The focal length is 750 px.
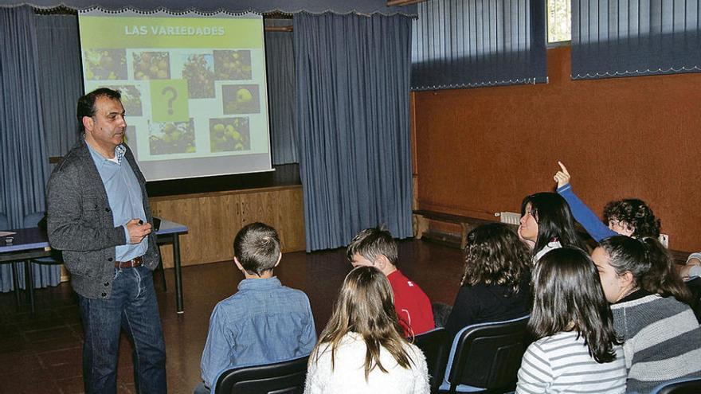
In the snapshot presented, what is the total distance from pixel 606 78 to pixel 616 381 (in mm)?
4482

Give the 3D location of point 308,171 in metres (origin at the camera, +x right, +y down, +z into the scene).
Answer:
(-0.45, -0.27, 7.99)

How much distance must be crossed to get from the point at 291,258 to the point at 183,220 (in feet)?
3.83

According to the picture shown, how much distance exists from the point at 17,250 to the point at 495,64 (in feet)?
15.0

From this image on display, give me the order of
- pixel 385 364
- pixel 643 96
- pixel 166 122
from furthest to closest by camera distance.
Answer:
pixel 166 122 → pixel 643 96 → pixel 385 364

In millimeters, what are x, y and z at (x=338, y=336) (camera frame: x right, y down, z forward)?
(-34, 406, 2180)

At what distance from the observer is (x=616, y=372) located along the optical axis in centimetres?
224

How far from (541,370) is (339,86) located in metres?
6.12

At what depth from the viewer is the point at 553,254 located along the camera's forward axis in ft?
7.55

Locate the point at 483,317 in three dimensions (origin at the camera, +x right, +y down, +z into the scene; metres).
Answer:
(0.55, 0.49, 3.08)

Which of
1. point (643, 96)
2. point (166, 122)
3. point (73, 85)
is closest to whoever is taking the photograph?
point (643, 96)

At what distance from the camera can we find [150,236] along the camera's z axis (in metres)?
3.31

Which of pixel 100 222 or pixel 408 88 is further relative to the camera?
pixel 408 88

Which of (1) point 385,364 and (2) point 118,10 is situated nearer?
(1) point 385,364

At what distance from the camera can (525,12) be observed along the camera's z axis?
6875 mm

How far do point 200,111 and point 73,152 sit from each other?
4422 millimetres

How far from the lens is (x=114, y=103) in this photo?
3.14 metres

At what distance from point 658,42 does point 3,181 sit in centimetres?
556

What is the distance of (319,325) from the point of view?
5.38 metres

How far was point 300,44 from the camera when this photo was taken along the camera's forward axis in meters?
7.80

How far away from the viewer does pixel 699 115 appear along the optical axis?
5582 mm

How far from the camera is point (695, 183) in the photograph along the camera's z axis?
18.6 feet

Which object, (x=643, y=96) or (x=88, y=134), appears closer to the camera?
(x=88, y=134)
